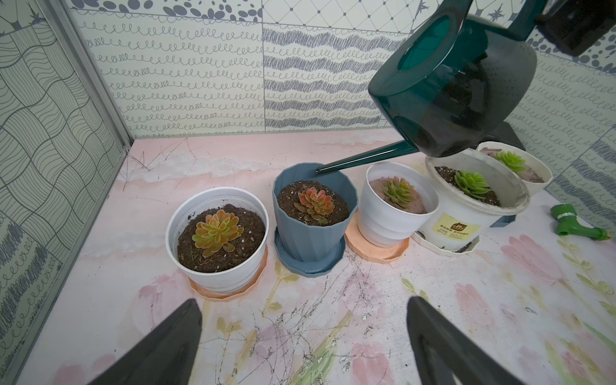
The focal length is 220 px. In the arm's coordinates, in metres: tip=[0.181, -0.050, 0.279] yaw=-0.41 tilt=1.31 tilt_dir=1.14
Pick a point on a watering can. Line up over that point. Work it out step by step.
Watering can: pixel (449, 93)
Spot straight below the gripper: below the image
Error right in the image ≈ 0.166 m
Error up in the image ≈ 0.214 m
Image right, in the arm's axes = (cos(yaw), sin(yaw)) = (cos(-0.41), sin(-0.41)) = (0.917, -0.399)
Image up, in the arm's axes = (-sin(yaw), cos(yaw)) = (0.399, 0.917)
Move = error right * image right + error up * image up = 0.166 * (0.917, -0.399) + 0.214 * (0.399, 0.917) = (0.238, 0.130) m
Goal = tip + move = (0.181, -0.050) + (0.238, 0.130) = (0.419, 0.080) m
Length of the move = sqrt(0.238^2 + 0.130^2) = 0.271 m
Already lined up (within 0.02 m)? 0.271 >= 0.02, so no
